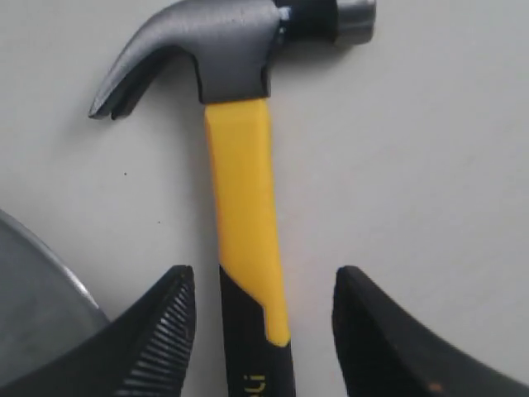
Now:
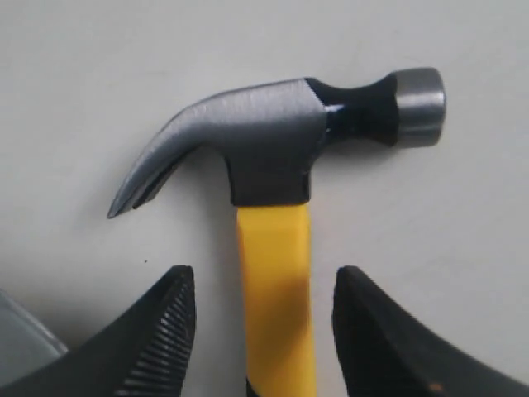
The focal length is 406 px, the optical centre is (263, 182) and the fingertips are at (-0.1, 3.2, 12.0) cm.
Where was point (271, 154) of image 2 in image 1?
[233, 51]
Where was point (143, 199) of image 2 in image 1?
[121, 108]
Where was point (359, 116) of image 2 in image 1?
[306, 18]
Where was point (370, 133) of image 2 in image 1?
[315, 33]
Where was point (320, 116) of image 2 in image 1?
[274, 15]
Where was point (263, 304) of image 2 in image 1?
[232, 192]
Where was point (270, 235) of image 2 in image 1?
[235, 128]
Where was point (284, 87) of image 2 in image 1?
out of view
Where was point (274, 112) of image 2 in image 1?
[233, 14]
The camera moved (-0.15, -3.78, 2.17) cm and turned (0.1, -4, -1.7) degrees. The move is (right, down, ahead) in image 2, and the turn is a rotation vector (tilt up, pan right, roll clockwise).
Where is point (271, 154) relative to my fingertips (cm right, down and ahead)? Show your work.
In image 1: (233, 51)
Lens distortion: small
Without the rotation = (233, 51) rotated by (-0.1, 4, 1.7) degrees = (265, 52)
Disparity in y = 52 − 154 = -102 px
Pixels from centre = 52 − 182 = -130 px
Depth = (focal length × move down − pixels from centre × move ahead) ÷ disparity = (406 × (-3.78) − (-130) × 2.17) ÷ (-102) = (-1534.68 − (-282.1)) ÷ (-102) = -1252.58 ÷ (-102) = 12.3 cm
Right of the camera = (x − centre x) × depth ÷ focal length = (271 − 263) × 12.3 ÷ 406 = 0.2 cm
Down from the camera = (y − centre y) × depth ÷ focal length = (154 − 182) × 12.3 ÷ 406 = -0.8 cm
Offset = (right, down, depth) − fingertips = (0.2, -0.8, 12.3) − (-0.1, 3.2, 12.0) = (0.3, -4.0, 0.3) cm
Would closing now pinch that exact spot? no
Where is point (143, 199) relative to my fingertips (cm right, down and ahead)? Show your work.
In image 1: (121, 108)
Lens distortion: small
Without the rotation = (121, 108) rotated by (-0.1, 4, 1.7) degrees = (154, 107)
Disparity in y = 107 − 199 = -92 px
Pixels from centre = 107 − 182 = -75 px
Depth = (focal length × move down − pixels from centre × move ahead) ÷ disparity = (406 × (-3.78) − (-75) × 2.17) ÷ (-92) = (-1534.68 − (-162.75)) ÷ (-92) = -1371.93 ÷ (-92) = 14.9 cm
Right of the camera = (x − centre x) × depth ÷ focal length = (143 − 263) × 14.9 ÷ 406 = -4.4 cm
Down from the camera = (y − centre y) × depth ÷ focal length = (199 − 182) × 14.9 ÷ 406 = 0.6 cm
Offset = (right, down, depth) − fingertips = (-4.4, 0.6, 14.9) − (-0.1, 3.2, 12.0) = (-4.3, -2.6, 2.9) cm
Would closing now pinch that exact spot? no
